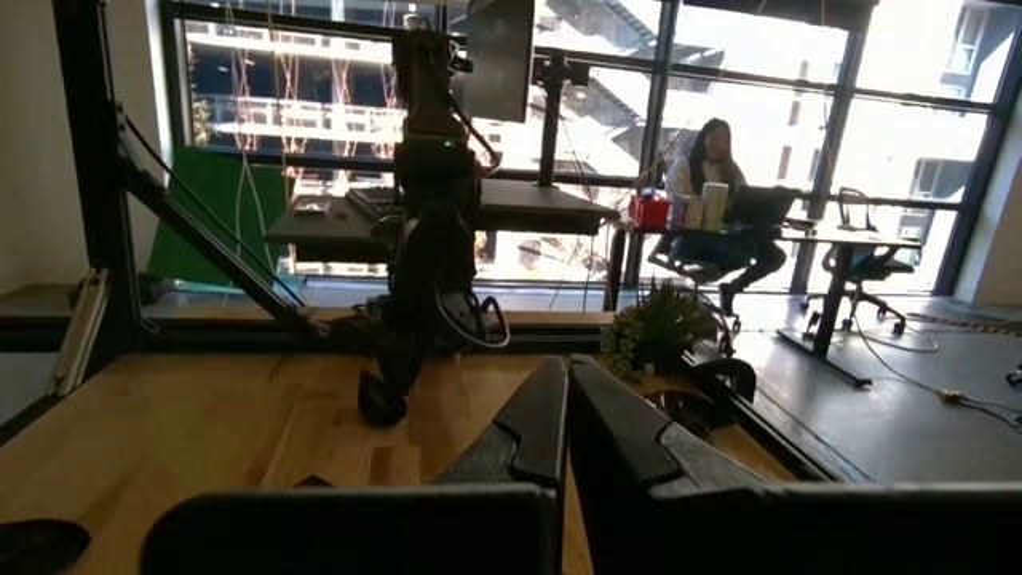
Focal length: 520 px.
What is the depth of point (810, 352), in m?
3.37
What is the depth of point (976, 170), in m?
4.22
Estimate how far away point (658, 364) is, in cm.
70.2
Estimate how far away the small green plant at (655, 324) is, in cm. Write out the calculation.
Real span: about 15.1 cm
Opposite edges: (602, 354), (700, 300)
Span in pixels = sqrt((700 - 602)^2 + (354 - 300)^2) = 112 px
Depth = focal length * real span / span in pixels = 520 * 15.1 / 112 = 70.1 cm
